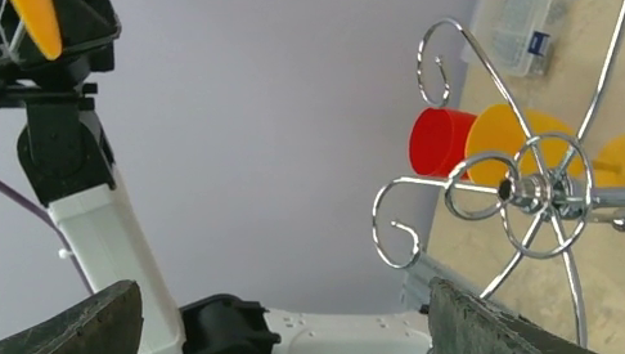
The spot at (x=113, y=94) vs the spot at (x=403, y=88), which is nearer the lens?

the spot at (x=113, y=94)

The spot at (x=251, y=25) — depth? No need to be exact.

0.78m

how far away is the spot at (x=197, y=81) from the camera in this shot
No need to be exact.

0.77m

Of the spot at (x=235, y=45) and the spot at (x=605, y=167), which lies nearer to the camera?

the spot at (x=605, y=167)

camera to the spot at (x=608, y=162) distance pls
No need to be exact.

0.59m

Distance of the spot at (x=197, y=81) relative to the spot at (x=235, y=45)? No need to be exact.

0.07m

